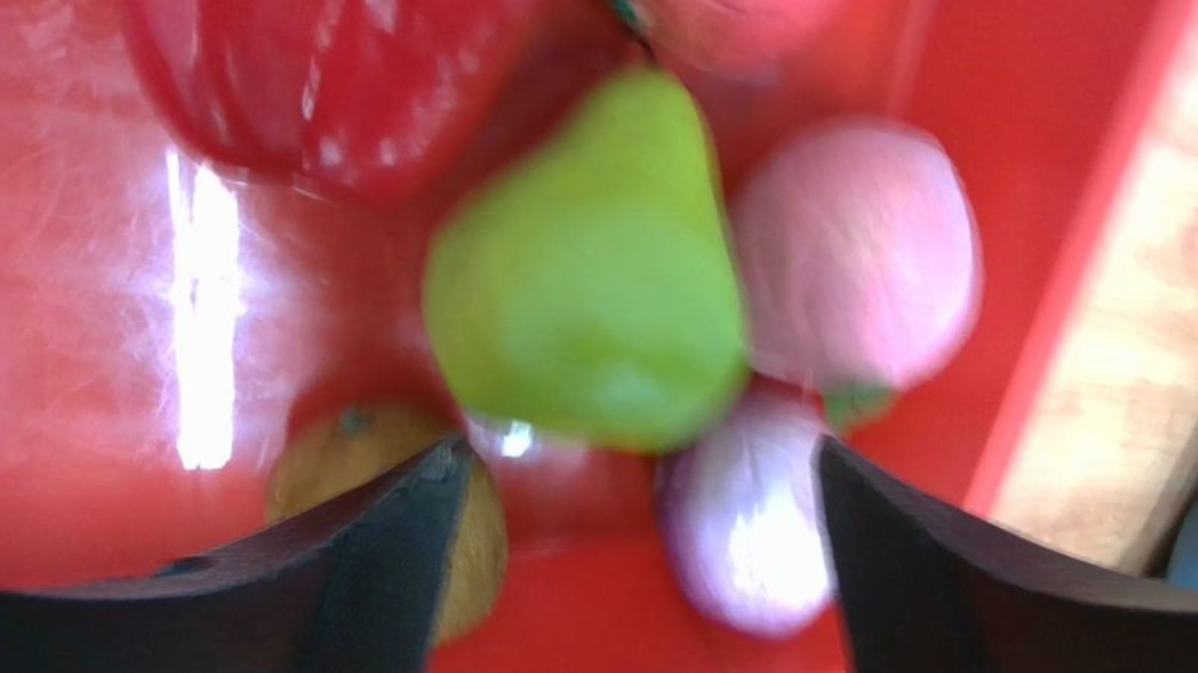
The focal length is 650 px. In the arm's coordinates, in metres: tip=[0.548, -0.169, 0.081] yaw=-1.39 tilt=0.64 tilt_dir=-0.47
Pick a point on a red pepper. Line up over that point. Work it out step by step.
Red pepper: at (324, 93)
Where the gripper would land: (560, 354)
Offset right in the image ≈ -0.056 m
Offset up in the image ≈ 0.074 m
Image right, in the arm's axes = (cos(yaw), sin(yaw)) = (cos(-1.39), sin(-1.39)) = (0.180, -0.984)
Image up, in the arm's axes = (-sin(yaw), cos(yaw)) = (0.984, 0.180)
Move = offset right · image right + offset up · image up = -0.056 · (0.180, -0.984) + 0.074 · (0.984, 0.180) = (0.063, 0.068) m
Target = tip + move = (0.548, -0.169) + (0.063, 0.068) = (0.611, -0.101) m
Length of the move = √(0.063² + 0.068²) = 0.093 m
Already lined up (within 0.02 m)? 0.093 ≥ 0.02, so no
